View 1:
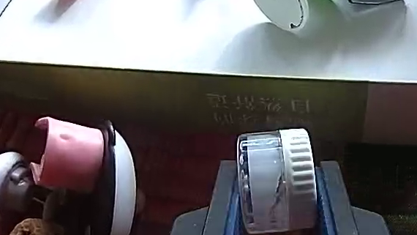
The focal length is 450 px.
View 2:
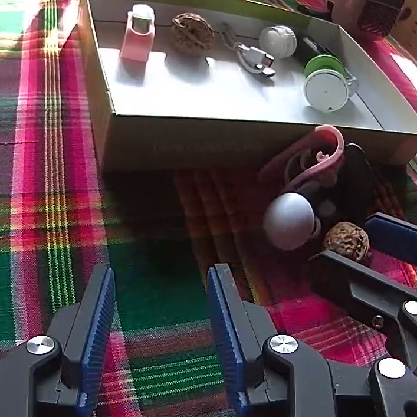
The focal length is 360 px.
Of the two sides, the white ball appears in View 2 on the right.
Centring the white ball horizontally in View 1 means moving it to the right.
